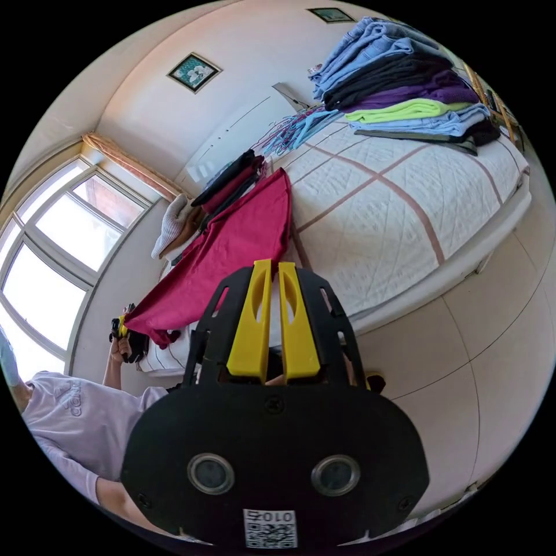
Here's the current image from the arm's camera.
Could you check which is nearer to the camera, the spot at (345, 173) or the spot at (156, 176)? spot at (345, 173)
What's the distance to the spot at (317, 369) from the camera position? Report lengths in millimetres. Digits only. 60
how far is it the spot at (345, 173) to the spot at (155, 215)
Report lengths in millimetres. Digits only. 2233
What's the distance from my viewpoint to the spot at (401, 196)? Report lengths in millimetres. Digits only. 181
